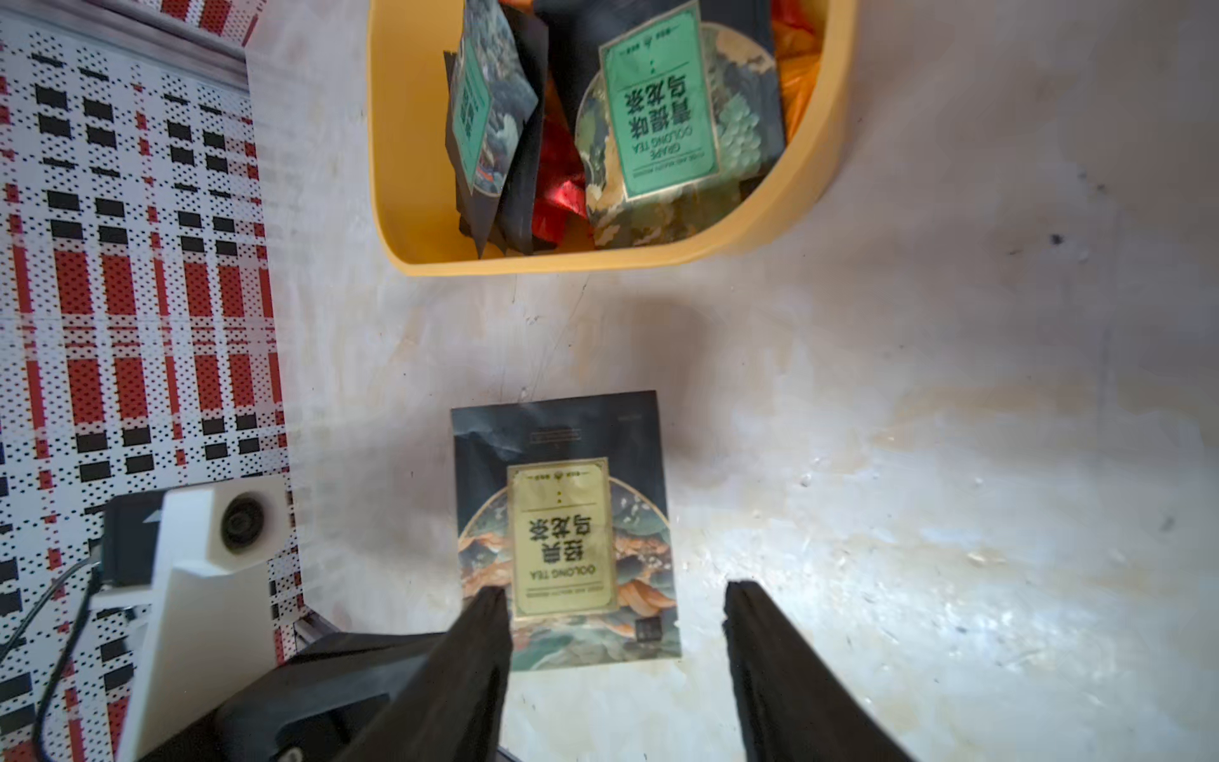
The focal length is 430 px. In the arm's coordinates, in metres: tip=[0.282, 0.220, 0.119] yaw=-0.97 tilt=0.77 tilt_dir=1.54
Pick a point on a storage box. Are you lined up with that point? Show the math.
Storage box: at (396, 165)
Going straight down, the gripper lands at: (774, 498)
Error right in the picture ≈ -0.198 m
Error up in the picture ≈ 0.160 m
Picture right, in the arm's axes = (cos(yaw), sin(yaw)) = (cos(-0.97), sin(-0.97)) = (0.565, -0.825)
Picture up, in the arm's axes = (-sin(yaw), cos(yaw)) = (0.825, 0.565)
Move = error right × picture right + error up × picture up = -0.198 × (0.565, -0.825) + 0.160 × (0.825, 0.565) = (0.020, 0.254) m
New position = tip + move = (0.282, 0.220) + (0.020, 0.254) = (0.302, 0.474) m
Length of the move = √(0.020² + 0.254²) = 0.255 m
Lined up (within 0.02 m)? 0.255 ≥ 0.02, so no
